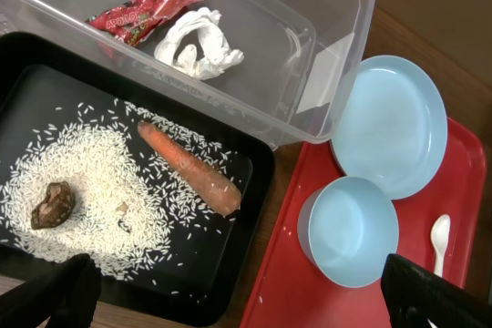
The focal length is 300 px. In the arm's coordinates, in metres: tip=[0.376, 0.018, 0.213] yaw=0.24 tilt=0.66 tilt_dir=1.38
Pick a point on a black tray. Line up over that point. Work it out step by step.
Black tray: pixel (33, 77)
Going straight down, the gripper lands at: (172, 225)
Gap right in the picture: about -0.137 m
Gap up in the picture: about 0.140 m
Picture right, in the arm's axes = (cos(yaw), sin(yaw)) = (cos(0.24), sin(0.24)) = (0.971, 0.238)
Picture up, in the arm's axes = (-sin(yaw), cos(yaw)) = (-0.238, 0.971)
Move = gap right * picture right + gap up * picture up = -0.137 * (0.971, 0.238) + 0.140 * (-0.238, 0.971) = (-0.166, 0.103) m
Goal = tip + move = (0.376, 0.018) + (-0.166, 0.103) = (0.210, 0.121) m
Length of the move = sqrt((-0.166)^2 + 0.103^2) = 0.195 m
Already lined up (within 0.02 m)? 0.195 >= 0.02, so no
